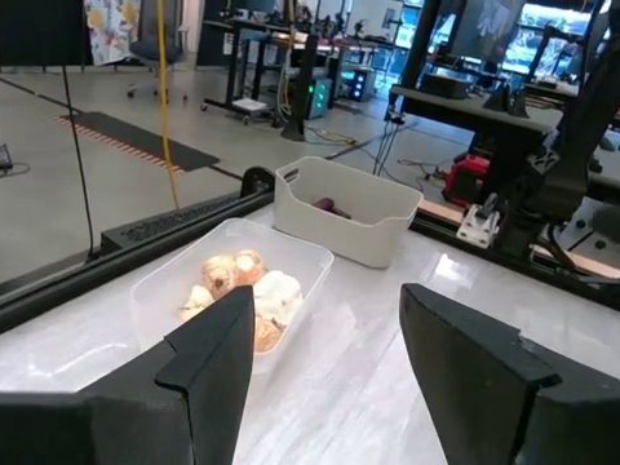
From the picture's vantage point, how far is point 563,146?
56.7 cm

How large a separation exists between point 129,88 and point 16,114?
1.538 meters

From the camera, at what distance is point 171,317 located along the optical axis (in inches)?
15.03

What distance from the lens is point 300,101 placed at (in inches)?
151.40

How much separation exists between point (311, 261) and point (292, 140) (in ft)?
12.256

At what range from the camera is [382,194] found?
25.73 inches

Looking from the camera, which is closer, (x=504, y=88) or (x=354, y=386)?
(x=354, y=386)

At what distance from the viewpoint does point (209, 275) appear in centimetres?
43.3

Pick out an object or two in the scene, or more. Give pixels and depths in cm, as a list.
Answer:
- pale garlic bulbs (279,297): 41.2 cm

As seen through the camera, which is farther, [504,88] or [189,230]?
[504,88]

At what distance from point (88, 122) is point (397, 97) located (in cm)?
308.6

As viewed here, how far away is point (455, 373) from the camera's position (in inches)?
3.07

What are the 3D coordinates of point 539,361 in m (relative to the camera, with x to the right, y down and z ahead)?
(0.036, 0.020, 0.067)

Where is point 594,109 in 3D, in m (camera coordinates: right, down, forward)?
(0.353, -0.153, 0.538)

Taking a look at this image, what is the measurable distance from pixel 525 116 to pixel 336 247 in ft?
2.817

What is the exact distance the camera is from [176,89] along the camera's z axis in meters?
4.773

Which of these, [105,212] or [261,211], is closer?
[261,211]

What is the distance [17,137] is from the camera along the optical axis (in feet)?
9.566
